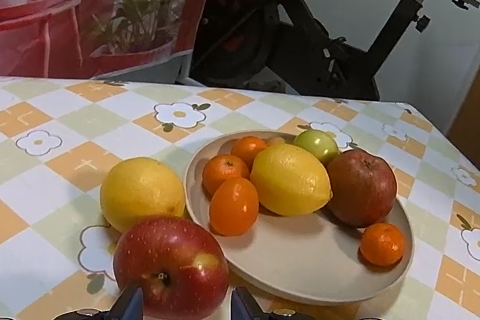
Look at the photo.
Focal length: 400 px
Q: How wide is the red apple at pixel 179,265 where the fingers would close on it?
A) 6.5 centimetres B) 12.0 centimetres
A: A
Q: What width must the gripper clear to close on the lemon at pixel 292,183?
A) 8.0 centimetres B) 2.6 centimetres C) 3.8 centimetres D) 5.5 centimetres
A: D
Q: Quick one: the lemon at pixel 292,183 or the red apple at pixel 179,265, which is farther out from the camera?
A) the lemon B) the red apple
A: A
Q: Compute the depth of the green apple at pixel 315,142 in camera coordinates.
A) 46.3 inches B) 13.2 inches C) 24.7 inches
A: B
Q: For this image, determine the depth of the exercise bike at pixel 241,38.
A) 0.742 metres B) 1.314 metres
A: B
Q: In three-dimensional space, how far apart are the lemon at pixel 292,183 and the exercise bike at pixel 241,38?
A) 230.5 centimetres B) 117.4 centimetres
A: B
